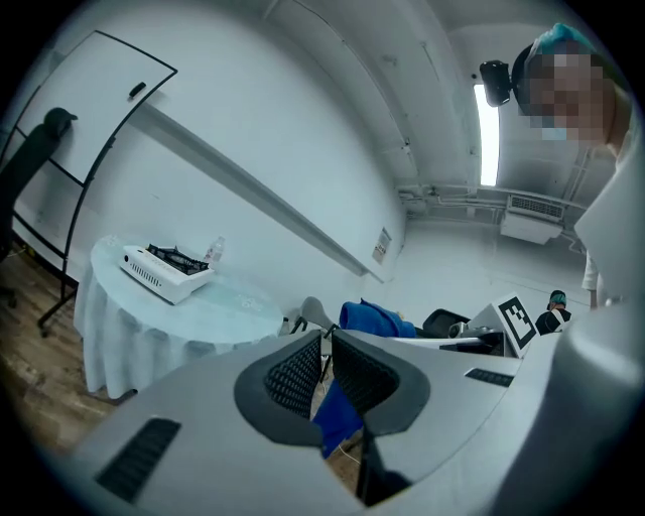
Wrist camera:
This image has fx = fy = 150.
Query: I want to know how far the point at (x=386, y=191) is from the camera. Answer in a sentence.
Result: The point at (x=386, y=191) appears at a camera distance of 2.23 meters.
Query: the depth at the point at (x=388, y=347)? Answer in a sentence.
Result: Looking through the camera, the point at (x=388, y=347) is about 0.08 meters away.
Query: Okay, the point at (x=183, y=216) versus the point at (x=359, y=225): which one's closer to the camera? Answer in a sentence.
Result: Between the point at (x=183, y=216) and the point at (x=359, y=225), the lens is nearest to the point at (x=183, y=216).
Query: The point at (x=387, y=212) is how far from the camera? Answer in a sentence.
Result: In camera coordinates, the point at (x=387, y=212) has a depth of 2.37 meters.
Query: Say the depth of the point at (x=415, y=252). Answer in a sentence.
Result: From where the picture was taken, the point at (x=415, y=252) is about 2.67 meters away.
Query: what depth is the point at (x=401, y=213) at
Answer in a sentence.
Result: The image puts the point at (x=401, y=213) at a depth of 2.74 meters.
